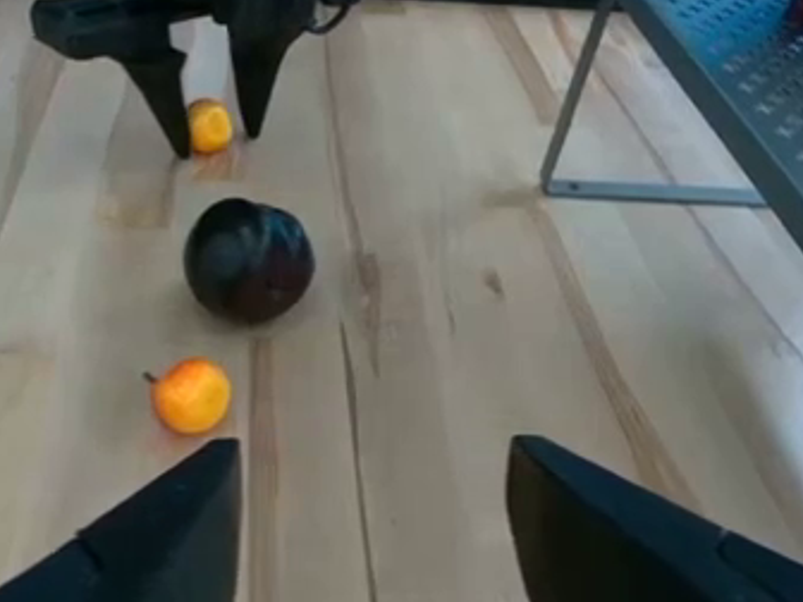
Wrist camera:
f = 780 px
**Would a gripper entering from the right border of the photo reach the small orange fruit at pixel x=192, y=390 sooner than one entering from the left border?**
no

**Is the claim 'the dark ball is not on the right side of the photo' correct?**
yes

